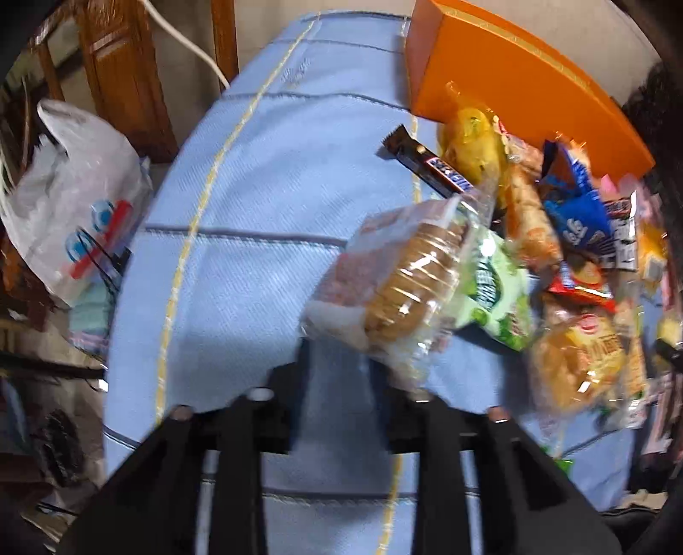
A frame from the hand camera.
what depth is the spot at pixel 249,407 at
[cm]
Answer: Close to 7.0 cm.
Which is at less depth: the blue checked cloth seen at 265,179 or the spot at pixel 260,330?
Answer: The spot at pixel 260,330 is closest.
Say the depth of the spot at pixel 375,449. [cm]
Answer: 13.0 cm from the camera.
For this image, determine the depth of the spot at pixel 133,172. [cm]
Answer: It's 34.3 cm away.
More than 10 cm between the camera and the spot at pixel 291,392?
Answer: no
